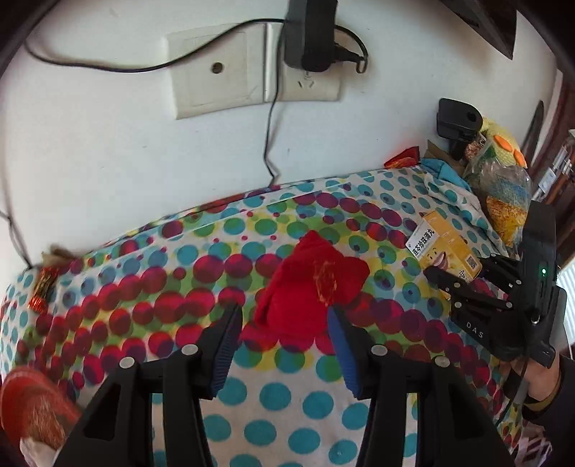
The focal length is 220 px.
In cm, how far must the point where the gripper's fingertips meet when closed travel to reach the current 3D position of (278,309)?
2.0

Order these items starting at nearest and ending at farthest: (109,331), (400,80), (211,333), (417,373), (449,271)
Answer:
1. (417,373)
2. (211,333)
3. (109,331)
4. (449,271)
5. (400,80)

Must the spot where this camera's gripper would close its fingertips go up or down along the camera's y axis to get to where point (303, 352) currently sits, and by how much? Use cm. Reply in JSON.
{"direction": "down", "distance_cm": 5.0}

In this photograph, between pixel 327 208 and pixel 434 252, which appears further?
pixel 327 208

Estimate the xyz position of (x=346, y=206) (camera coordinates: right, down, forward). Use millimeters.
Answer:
(78, -53, 266)

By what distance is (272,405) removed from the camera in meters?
0.137

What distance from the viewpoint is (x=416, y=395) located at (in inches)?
5.42

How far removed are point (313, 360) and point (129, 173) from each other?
0.806 ft

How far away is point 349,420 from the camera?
130mm

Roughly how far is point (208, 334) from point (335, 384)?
121 millimetres

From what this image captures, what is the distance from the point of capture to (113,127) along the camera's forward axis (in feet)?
0.427

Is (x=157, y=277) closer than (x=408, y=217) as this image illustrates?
Yes

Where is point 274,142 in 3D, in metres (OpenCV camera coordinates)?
(-0.011, -0.118, 0.226)

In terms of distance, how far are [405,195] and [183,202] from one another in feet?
1.014

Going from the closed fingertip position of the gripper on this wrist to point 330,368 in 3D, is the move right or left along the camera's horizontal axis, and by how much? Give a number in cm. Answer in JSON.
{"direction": "right", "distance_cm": 3.8}

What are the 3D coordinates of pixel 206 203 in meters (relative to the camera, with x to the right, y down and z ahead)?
(-0.094, -0.055, 0.252)

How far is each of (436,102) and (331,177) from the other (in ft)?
0.809

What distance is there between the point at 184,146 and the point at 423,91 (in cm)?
34.6

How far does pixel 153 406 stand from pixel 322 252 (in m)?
0.193

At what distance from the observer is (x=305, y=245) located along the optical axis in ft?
0.655

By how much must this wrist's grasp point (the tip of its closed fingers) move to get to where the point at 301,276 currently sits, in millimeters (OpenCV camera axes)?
(12, -16, 16)

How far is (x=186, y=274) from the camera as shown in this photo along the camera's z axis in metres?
0.199

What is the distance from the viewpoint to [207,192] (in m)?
0.240

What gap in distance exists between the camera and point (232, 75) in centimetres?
14.2

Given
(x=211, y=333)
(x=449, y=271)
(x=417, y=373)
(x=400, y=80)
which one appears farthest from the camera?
(x=400, y=80)

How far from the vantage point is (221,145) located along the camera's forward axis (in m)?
0.203
